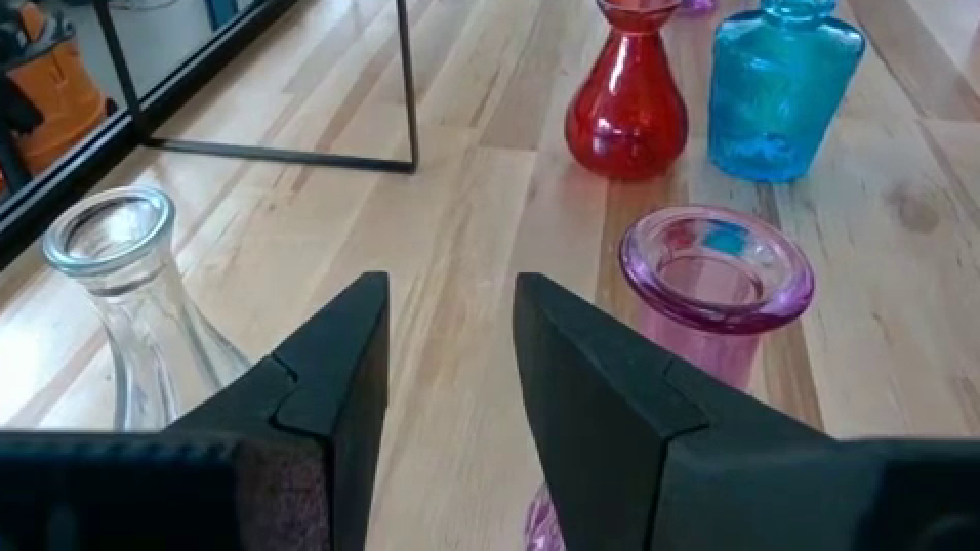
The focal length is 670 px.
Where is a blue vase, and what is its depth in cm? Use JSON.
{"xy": [790, 50], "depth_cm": 33.1}
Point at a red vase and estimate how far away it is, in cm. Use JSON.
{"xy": [626, 121], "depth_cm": 36.5}
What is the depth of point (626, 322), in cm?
30.2
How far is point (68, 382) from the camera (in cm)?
30.3
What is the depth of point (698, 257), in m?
0.131
